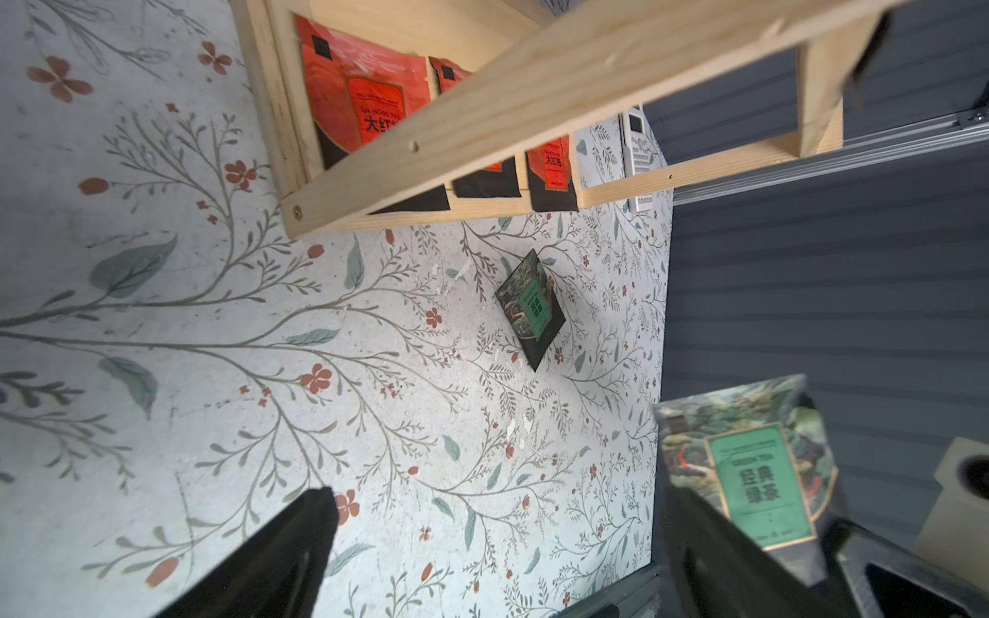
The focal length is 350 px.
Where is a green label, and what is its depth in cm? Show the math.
Position in the image: (757, 475)
Endpoints: (724, 497), (797, 477)
Span in the image = √((797 − 724)² + (497 − 477)²) = 76 px
True span ≈ 3.6 cm
Distance from the camera = focal length × true span / span in the image = 350 × 3.6 / 76 = 16.6 cm
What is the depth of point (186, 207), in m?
0.154
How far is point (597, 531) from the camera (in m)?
0.444
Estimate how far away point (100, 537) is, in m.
0.132
